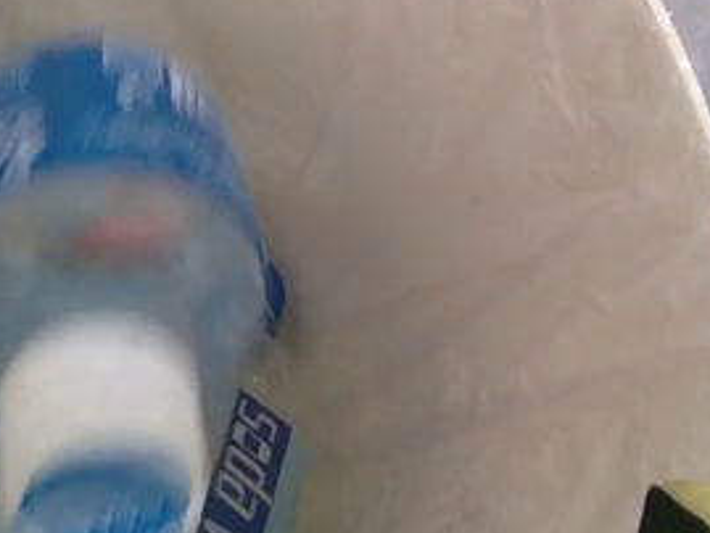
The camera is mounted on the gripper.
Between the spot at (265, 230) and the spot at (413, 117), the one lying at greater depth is the spot at (265, 230).
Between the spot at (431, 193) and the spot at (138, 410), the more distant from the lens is the spot at (431, 193).
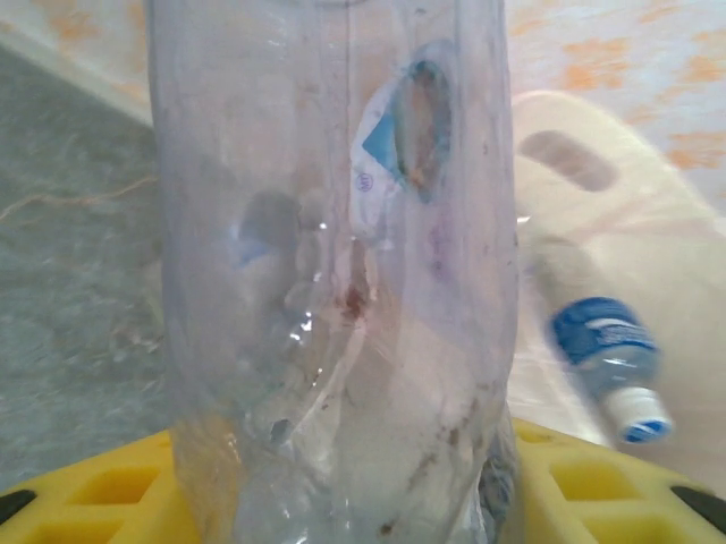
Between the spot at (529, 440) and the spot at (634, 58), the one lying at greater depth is the spot at (634, 58).
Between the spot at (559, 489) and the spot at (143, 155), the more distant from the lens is the spot at (143, 155).
